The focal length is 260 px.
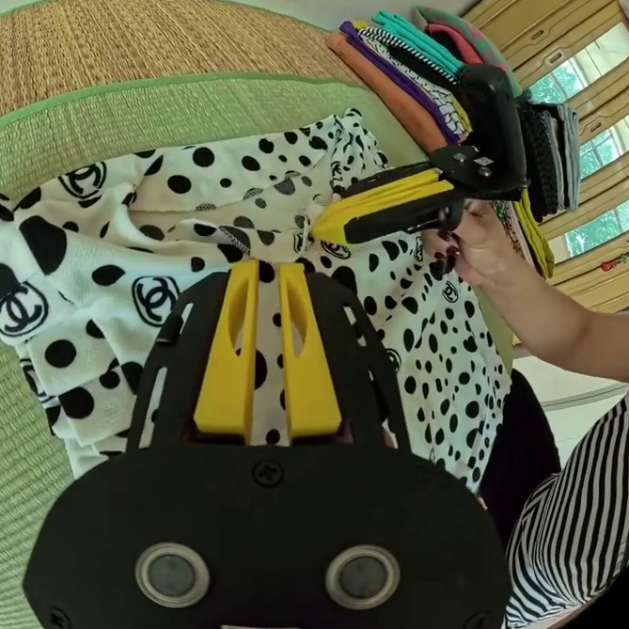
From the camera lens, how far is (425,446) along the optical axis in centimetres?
34.1

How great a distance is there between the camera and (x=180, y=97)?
0.705 feet

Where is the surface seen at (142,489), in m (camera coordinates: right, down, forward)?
(-0.035, 0.040, 0.043)

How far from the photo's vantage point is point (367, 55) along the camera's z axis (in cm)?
49.5

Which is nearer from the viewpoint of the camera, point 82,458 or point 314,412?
point 314,412

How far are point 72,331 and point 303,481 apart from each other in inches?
6.74

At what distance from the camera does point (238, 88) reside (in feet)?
0.89

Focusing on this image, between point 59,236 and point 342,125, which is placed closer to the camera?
point 59,236

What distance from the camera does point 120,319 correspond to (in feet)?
0.49

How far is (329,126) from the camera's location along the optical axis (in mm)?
357

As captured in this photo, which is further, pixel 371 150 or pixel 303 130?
pixel 371 150

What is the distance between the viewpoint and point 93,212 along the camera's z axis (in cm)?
13.1

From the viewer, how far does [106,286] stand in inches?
5.38

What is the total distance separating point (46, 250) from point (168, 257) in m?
0.08

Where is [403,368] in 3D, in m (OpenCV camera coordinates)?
(0.121, 0.073, 0.350)

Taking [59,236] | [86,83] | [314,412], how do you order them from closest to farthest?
1. [314,412]
2. [59,236]
3. [86,83]

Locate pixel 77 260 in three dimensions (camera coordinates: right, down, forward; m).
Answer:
(-0.139, -0.027, 0.113)

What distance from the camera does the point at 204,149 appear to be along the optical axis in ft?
0.71

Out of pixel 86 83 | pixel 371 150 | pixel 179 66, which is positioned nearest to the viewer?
pixel 86 83

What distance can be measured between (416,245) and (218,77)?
40.5cm

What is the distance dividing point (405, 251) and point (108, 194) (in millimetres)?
393

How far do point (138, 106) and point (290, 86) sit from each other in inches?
11.33

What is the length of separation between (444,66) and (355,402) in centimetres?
82.5
